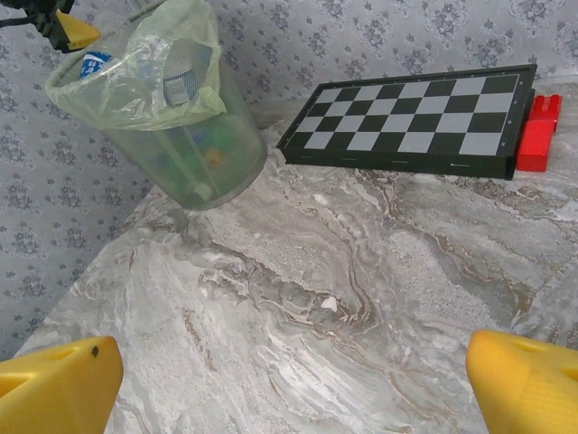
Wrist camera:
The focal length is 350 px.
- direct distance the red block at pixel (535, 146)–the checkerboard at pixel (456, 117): 4 inches
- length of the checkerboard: 14 inches
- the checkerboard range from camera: 19 inches
